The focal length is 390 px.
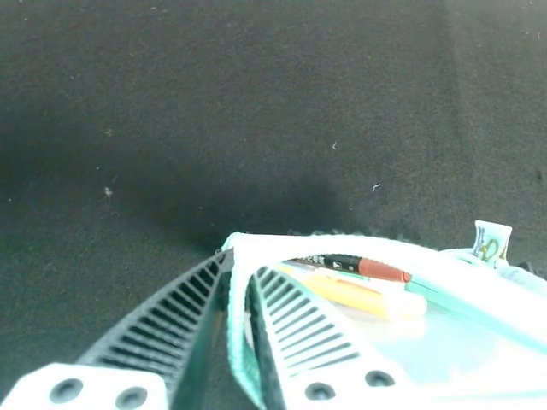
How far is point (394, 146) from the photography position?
0.857 ft

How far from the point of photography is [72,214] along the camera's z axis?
0.779 feet

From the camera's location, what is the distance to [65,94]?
0.235 m

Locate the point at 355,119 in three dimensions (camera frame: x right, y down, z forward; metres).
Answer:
(0.060, -0.053, 0.257)

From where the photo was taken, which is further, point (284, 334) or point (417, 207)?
point (417, 207)

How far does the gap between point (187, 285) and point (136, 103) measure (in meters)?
0.158

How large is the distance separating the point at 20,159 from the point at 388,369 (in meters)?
0.239

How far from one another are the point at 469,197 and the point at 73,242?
0.852ft

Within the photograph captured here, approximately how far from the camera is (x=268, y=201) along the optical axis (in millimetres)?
252

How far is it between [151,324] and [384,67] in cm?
22.3

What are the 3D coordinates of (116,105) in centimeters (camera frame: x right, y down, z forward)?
(-9.0, -5.7, 23.9)

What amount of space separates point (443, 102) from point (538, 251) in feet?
0.419

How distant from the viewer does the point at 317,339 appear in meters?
0.093

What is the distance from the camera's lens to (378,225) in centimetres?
26.2

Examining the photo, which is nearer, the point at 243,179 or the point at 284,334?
the point at 284,334

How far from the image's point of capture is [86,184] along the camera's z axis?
239 mm

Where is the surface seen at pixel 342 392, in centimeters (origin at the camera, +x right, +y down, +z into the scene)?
(1.5, 3.6, 7.3)

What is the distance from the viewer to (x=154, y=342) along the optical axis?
9.3cm

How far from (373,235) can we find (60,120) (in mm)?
211

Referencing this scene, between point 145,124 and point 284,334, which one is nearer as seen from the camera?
point 284,334

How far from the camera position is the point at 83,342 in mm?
242
